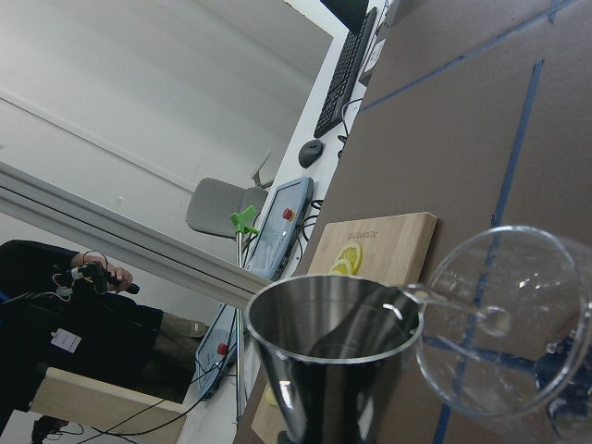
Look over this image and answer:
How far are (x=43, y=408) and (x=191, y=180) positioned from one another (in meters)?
1.66

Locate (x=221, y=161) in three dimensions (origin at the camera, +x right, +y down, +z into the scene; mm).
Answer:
(-464, -392, 2672)

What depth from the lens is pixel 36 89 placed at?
7.441 feet

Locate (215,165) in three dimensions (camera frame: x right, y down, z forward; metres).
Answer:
(-0.501, -0.367, 2.653)

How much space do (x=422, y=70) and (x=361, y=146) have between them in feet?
0.51

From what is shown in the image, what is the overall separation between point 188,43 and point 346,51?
1.60 meters

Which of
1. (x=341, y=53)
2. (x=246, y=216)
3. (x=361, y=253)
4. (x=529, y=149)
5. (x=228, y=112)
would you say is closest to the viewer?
(x=529, y=149)

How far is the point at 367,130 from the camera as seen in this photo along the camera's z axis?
0.76 m

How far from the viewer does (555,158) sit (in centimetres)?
38.7

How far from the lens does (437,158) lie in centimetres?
54.3

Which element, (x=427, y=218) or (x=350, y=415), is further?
(x=427, y=218)

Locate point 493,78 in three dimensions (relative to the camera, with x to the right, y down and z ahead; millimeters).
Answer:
(236, -176, 515)

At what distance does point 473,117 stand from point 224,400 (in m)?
0.86

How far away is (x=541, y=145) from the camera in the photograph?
40.7cm

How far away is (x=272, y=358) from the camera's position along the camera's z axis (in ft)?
0.52

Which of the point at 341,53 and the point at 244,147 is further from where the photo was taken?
the point at 244,147

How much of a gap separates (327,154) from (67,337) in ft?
3.56

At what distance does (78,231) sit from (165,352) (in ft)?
3.57

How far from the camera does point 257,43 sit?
2.45m

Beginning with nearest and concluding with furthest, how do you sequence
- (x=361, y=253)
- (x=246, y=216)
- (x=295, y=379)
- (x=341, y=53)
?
(x=295, y=379) → (x=361, y=253) → (x=246, y=216) → (x=341, y=53)

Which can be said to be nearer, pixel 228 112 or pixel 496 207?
pixel 496 207

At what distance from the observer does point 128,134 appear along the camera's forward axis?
8.027ft

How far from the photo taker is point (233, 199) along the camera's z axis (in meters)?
2.18
